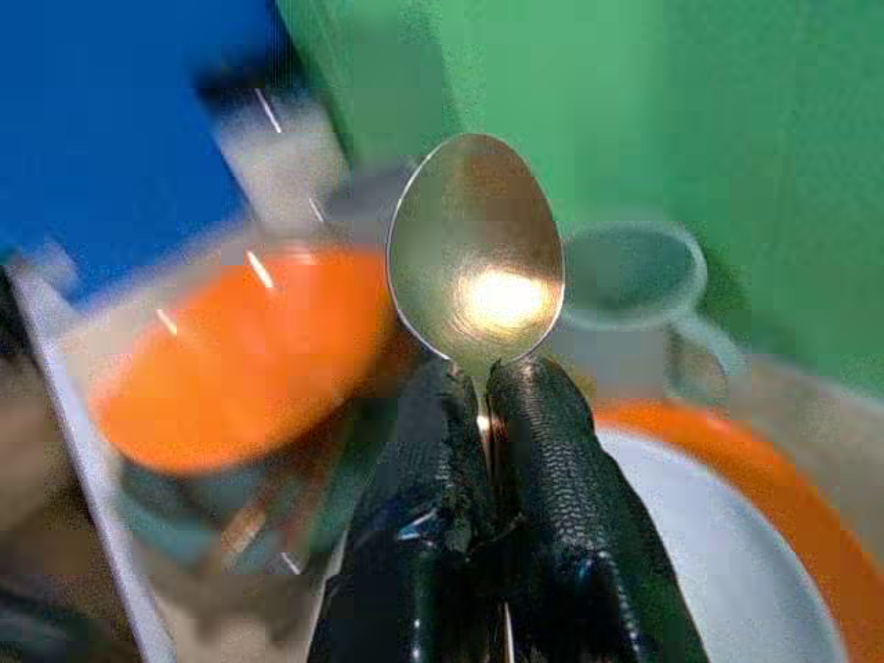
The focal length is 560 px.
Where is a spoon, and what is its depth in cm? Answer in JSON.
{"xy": [477, 270], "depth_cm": 12.4}
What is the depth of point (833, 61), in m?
0.204
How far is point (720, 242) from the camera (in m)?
0.283
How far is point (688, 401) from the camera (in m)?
0.299
